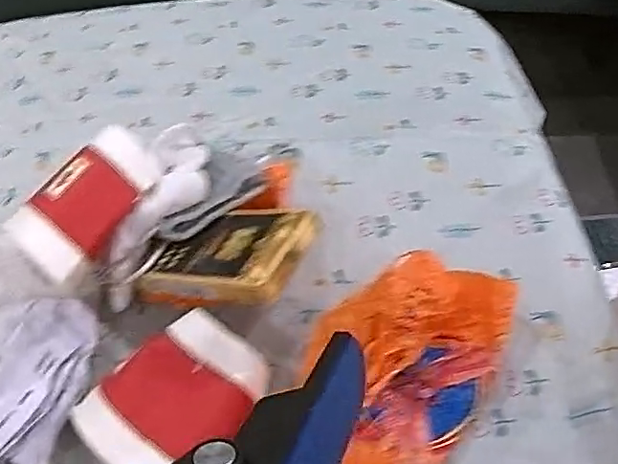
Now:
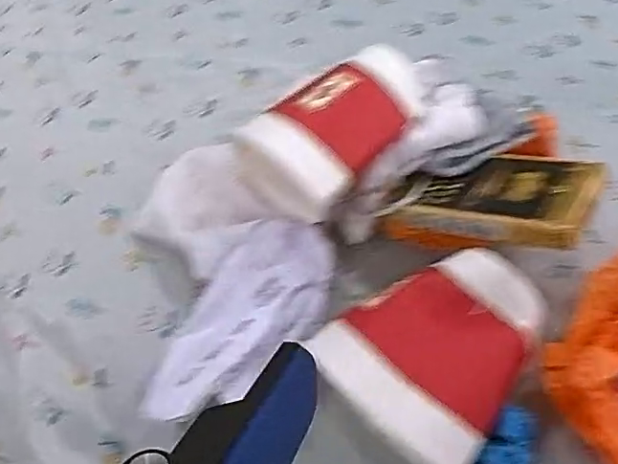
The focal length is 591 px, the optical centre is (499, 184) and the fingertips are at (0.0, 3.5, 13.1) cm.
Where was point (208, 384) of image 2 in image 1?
out of view
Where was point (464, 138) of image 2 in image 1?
[192, 202]
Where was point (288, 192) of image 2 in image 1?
[43, 275]
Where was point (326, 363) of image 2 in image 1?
[84, 427]
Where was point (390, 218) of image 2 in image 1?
[137, 285]
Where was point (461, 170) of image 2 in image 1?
[191, 233]
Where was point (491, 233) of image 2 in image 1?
[206, 294]
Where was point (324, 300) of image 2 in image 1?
[88, 368]
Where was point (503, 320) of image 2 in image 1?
[221, 376]
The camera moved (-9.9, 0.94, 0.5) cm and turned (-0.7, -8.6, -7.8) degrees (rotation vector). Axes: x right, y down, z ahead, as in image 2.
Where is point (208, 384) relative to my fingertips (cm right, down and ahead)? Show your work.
In image 1: out of view, so can't triangulate
Depth by eye ≈ 20.2 cm
Right of the camera ≈ -11.4 cm
Down from the camera ≈ 7.8 cm
From the fingertips = (right, down, depth) - fingertips = (-11.4, 7.8, 20.2) - (0.0, 3.5, 13.1) = (-11.4, 4.3, 7.1) cm
Between the fingers? no
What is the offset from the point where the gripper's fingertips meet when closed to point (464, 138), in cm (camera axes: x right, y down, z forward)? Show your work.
In image 1: (192, 202)
Lens distortion: too large to triangulate
Depth by eye ≈ 29.6 cm
Right of the camera = (x - centre x) × depth / focal length = (464 - 499) × 29.6 / 591 = -1.8 cm
Down from the camera = (y - centre y) × depth / focal length = (138 - 184) × 29.6 / 591 = -2.3 cm
From the fingertips = (right, down, depth) - fingertips = (-1.8, -2.3, 29.6) - (0.0, 3.5, 13.1) = (-1.8, -5.8, 16.5) cm
Between the fingers? no
